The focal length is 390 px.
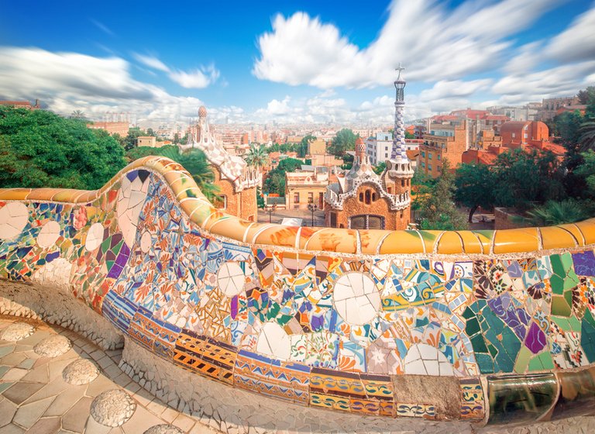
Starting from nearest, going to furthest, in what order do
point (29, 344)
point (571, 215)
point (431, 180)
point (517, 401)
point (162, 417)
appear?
point (517, 401), point (162, 417), point (29, 344), point (571, 215), point (431, 180)

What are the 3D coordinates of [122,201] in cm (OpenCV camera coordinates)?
(-210, -18, 461)

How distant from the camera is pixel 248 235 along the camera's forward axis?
3.44 meters

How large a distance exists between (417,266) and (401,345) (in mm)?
620

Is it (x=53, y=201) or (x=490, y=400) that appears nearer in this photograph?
(x=490, y=400)

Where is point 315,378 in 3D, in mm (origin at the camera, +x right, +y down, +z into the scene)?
(139, 1233, 2945)

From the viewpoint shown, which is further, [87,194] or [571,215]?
[571,215]

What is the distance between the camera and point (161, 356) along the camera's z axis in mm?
3527

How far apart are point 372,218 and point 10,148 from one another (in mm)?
13299

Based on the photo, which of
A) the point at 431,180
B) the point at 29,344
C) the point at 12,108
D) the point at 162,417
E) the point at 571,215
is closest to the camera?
the point at 162,417

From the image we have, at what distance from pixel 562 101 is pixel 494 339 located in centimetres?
7348

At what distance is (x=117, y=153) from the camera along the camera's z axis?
20.4 m

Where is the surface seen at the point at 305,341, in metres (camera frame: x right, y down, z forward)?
(0.07, 0.99, 3.09)

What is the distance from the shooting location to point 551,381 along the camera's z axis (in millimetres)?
2742

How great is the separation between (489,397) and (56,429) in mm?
3515

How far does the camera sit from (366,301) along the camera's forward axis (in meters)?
3.08

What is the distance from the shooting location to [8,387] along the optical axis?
3.81 metres

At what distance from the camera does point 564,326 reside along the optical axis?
2.91 metres

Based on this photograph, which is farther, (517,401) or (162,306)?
(162,306)

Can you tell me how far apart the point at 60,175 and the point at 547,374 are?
15583 millimetres

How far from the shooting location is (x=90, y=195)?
5.05 m

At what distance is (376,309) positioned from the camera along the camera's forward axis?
3.06 metres

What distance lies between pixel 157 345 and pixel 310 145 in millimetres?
75167
